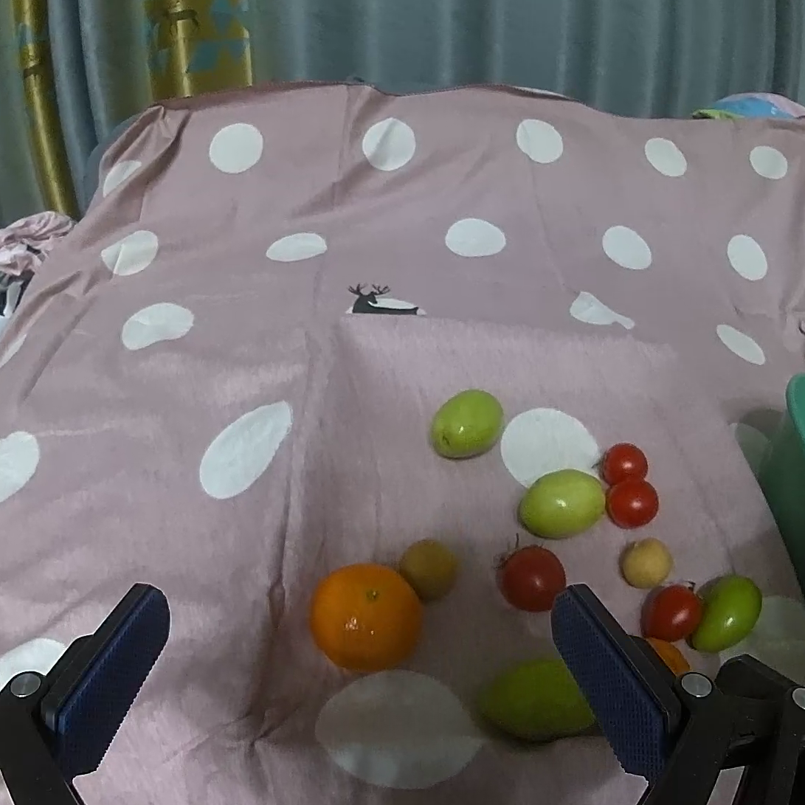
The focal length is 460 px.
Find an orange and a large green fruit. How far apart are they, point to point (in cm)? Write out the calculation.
Orange: at (367, 615), depth ~ 16.5 cm
Large green fruit: at (732, 608), depth ~ 15.6 cm
Difference in the image plane ~ 17.8 cm
Depth difference = 16.5 - 15.6 = 0.9 cm
Straight-line distance = sqrt(difference in the image plane**2 + depth difference**2) = sqrt(17.8**2 + 0.9**2) = 17.8 cm
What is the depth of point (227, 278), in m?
0.429
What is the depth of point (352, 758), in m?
0.133
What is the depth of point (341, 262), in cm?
44.8
